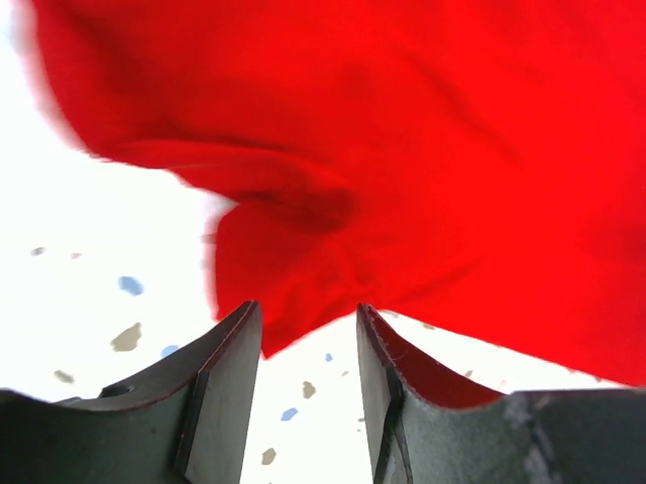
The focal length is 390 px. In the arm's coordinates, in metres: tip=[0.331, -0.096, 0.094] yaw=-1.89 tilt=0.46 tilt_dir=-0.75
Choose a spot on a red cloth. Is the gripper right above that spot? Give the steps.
Red cloth: pixel (427, 160)
Where the gripper would land: (284, 231)
Error right in the picture ~ 0.082 m
Error up in the picture ~ 0.036 m
Picture right, in the arm's axes = (cos(yaw), sin(yaw)) = (cos(-1.89), sin(-1.89)) = (-0.314, -0.949)
Picture up, in the arm's axes = (-sin(yaw), cos(yaw)) = (0.949, -0.314)
Move = error right * picture right + error up * picture up = 0.082 * (-0.314, -0.949) + 0.036 * (0.949, -0.314) = (0.008, -0.089) m
Target = tip + move = (0.331, -0.096) + (0.008, -0.089) = (0.339, -0.185) m
Length of the move = sqrt(0.008**2 + (-0.089)**2) = 0.089 m
Lined up (within 0.02 m)? 0.089 >= 0.02, so no
